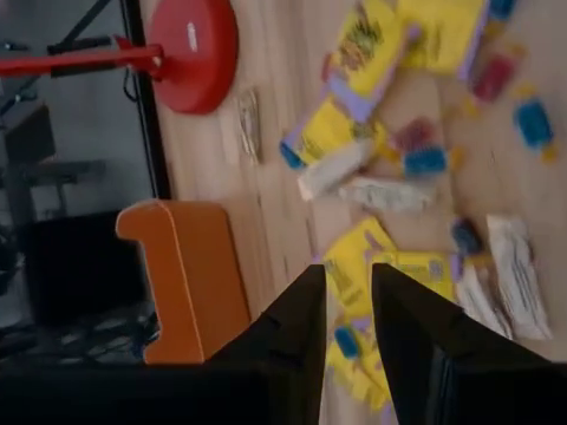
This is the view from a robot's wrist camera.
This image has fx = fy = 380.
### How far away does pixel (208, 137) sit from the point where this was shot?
Its depth is about 46.7 centimeters.

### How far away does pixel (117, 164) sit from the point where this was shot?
Its depth is about 251.0 centimeters.

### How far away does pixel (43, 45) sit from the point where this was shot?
Its depth is about 303.5 centimeters.

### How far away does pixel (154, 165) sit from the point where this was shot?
Its depth is about 53.5 centimeters.

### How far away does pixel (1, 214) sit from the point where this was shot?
Its depth is about 241.0 centimeters.

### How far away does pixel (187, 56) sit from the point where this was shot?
Its depth is about 42.6 centimeters.

